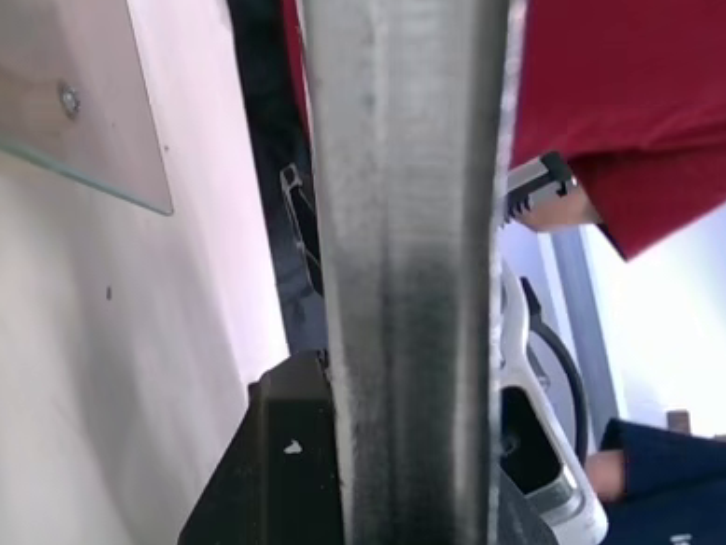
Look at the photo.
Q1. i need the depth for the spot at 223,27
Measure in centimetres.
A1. 71.5 cm or so.

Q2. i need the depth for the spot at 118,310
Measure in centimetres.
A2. 29.0 cm or so.

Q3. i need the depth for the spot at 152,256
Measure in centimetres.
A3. 34.2 cm or so.

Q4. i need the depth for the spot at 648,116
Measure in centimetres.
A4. 93.4 cm or so.

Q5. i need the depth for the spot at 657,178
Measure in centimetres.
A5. 95.0 cm or so.

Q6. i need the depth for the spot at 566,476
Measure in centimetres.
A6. 20.2 cm or so.

